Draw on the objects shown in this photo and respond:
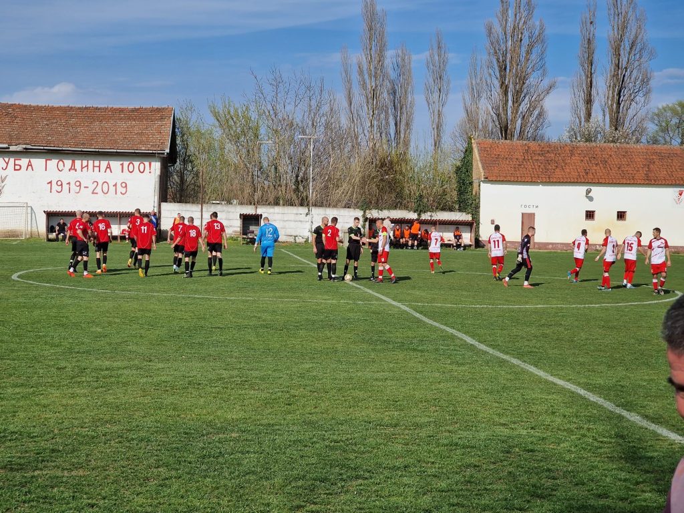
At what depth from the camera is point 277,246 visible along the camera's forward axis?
4469 cm

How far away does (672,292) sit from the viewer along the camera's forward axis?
21.2 meters

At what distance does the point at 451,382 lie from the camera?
27.3ft

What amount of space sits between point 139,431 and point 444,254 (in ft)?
112

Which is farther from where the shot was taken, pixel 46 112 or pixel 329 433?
pixel 46 112

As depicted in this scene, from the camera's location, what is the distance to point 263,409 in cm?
696

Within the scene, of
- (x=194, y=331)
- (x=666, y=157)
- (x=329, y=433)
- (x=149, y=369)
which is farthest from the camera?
(x=666, y=157)

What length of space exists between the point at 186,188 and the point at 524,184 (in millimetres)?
30139

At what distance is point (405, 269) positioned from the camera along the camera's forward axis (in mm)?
27391

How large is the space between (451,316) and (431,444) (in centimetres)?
829

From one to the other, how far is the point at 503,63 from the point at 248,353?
52.3 m

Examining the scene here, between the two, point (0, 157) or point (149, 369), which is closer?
point (149, 369)

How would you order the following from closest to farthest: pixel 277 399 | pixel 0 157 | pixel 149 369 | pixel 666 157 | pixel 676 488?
pixel 676 488 < pixel 277 399 < pixel 149 369 < pixel 0 157 < pixel 666 157

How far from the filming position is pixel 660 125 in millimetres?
69875

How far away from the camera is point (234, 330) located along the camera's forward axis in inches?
466

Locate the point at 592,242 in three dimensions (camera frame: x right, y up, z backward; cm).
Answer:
(1712, 94, -5125)

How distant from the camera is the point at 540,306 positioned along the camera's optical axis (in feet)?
53.8

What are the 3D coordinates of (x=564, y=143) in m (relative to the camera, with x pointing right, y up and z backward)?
(16.31, 8.24, -54.84)

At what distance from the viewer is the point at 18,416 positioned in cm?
648

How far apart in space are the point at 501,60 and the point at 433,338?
50227 mm

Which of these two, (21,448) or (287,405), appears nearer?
(21,448)

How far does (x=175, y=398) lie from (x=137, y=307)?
24.1 ft

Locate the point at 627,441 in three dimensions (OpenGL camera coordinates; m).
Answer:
(2.37, -1.53, -6.21)
